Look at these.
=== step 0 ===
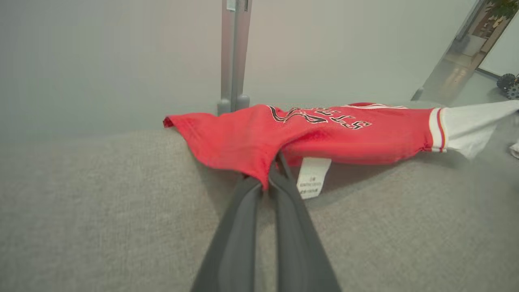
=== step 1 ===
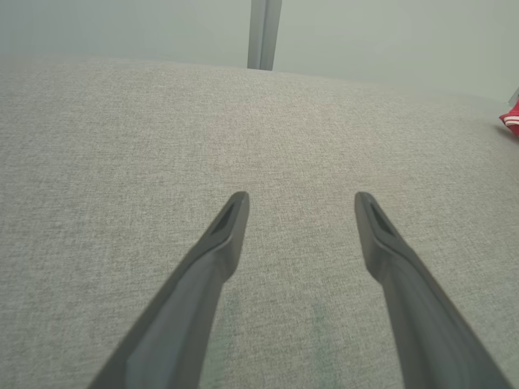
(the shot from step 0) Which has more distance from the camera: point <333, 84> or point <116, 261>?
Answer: The farther one is point <333, 84>.
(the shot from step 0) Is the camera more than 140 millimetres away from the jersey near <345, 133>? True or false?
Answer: true
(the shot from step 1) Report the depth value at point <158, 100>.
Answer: Looks like 267 millimetres.
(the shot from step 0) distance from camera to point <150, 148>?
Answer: Somewhere near 226 millimetres.
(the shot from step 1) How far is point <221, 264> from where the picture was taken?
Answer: 81 millimetres from the camera.
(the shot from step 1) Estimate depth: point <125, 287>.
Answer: About 143 millimetres from the camera.
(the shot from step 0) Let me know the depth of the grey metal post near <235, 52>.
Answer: Approximately 515 millimetres.
